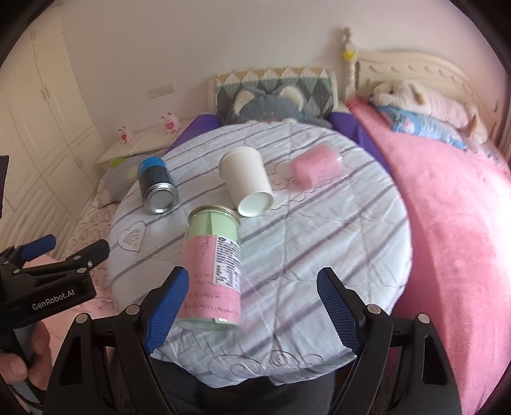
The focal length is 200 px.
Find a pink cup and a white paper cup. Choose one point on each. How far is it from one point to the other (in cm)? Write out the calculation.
Pink cup: pixel (316, 168), depth ≈ 27.3 cm
White paper cup: pixel (247, 185), depth ≈ 26.1 cm
Difference in the image plane ≈ 10.5 cm
Depth difference = 27.3 - 26.1 = 1.2 cm
Total distance = sqrt(difference in the image plane^2 + depth difference^2) = sqrt(10.5^2 + 1.2^2) = 10.6 cm
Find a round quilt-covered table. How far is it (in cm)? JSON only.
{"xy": [335, 230], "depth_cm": 24.9}
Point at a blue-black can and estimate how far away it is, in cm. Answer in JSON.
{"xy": [156, 185], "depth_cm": 28.5}
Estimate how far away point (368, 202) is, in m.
0.272
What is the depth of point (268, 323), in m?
0.186
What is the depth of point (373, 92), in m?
0.831
